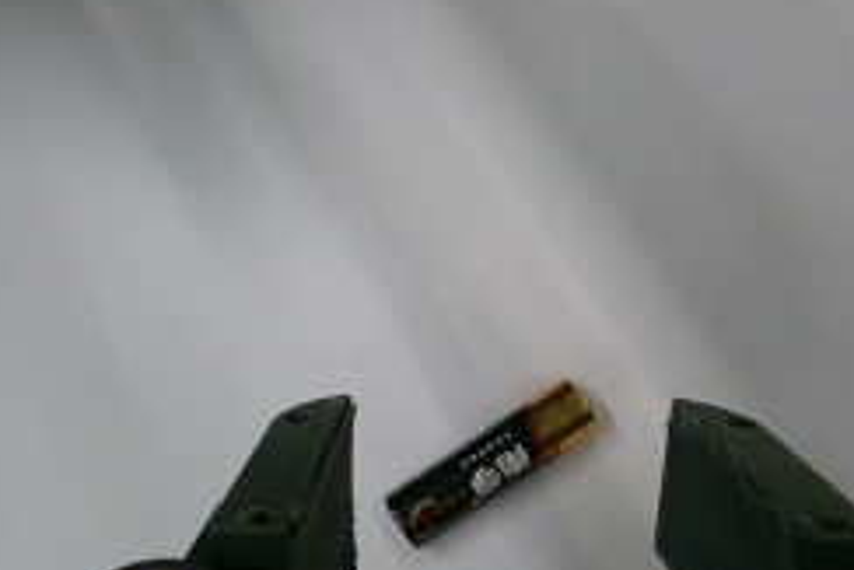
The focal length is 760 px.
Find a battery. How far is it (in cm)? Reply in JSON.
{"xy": [551, 424], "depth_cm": 16.6}
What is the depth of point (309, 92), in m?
0.222
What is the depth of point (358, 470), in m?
0.188
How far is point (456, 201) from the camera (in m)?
0.203
